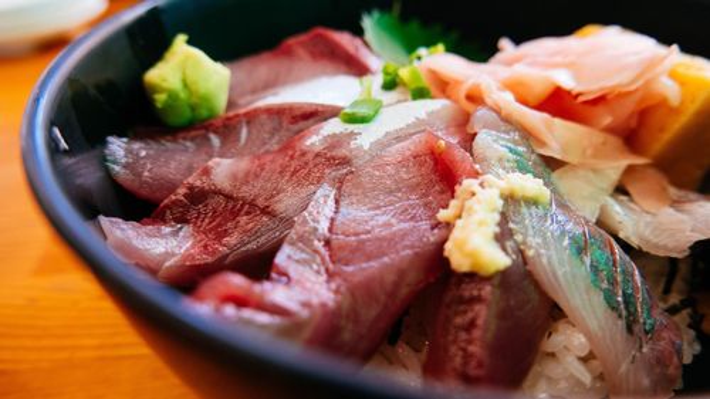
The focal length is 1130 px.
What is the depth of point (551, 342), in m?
0.209
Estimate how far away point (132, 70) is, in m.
0.256
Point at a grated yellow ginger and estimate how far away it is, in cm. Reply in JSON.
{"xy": [484, 220], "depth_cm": 19.3}
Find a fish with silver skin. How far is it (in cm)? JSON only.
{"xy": [584, 273], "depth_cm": 20.0}
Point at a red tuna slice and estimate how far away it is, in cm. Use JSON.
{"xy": [271, 190], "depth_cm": 22.0}
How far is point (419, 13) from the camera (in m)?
0.317
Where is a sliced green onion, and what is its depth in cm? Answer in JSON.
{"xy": [362, 105], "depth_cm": 23.8}
